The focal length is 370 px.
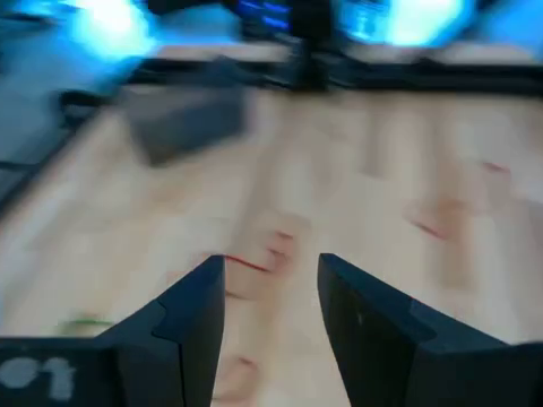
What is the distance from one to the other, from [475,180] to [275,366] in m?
0.337

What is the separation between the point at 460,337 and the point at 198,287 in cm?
5.1

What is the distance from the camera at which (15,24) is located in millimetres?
3428

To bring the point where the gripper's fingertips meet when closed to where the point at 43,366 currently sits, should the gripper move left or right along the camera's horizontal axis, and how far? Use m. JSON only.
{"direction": "left", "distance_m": 0.023}

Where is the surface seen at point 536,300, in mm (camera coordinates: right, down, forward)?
(243, 89, 354)

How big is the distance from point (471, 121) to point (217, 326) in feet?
1.895

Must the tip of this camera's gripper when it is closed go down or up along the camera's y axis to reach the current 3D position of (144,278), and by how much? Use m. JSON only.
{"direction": "down", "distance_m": 0.062}

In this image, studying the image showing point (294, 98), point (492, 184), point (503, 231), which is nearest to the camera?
point (503, 231)

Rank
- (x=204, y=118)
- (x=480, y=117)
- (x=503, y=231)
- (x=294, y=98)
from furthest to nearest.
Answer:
(x=294, y=98) > (x=480, y=117) > (x=204, y=118) > (x=503, y=231)

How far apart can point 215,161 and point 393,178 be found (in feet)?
0.795

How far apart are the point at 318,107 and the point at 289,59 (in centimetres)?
12.5

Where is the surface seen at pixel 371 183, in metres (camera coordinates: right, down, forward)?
(0.126, -0.025, 0.477)

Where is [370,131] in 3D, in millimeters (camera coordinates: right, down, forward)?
(145, -106, 556)

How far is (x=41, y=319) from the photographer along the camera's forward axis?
1.184 ft

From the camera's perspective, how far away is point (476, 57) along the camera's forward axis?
66.3cm

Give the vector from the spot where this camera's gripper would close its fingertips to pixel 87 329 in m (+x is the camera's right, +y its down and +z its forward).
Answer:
(-0.185, 0.106, 0.241)

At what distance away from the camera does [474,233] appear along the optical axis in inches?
16.24

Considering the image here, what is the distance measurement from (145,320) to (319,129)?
528 millimetres

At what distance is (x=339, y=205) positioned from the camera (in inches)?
17.80

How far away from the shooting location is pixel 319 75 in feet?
2.078

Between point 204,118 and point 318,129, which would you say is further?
point 318,129

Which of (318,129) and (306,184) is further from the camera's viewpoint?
(318,129)

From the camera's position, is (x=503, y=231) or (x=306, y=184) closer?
(x=503, y=231)

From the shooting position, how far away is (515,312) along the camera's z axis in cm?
34.7

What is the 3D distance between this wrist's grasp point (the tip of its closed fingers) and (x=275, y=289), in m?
0.273

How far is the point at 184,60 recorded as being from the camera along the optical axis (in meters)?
0.742

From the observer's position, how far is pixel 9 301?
1.241ft
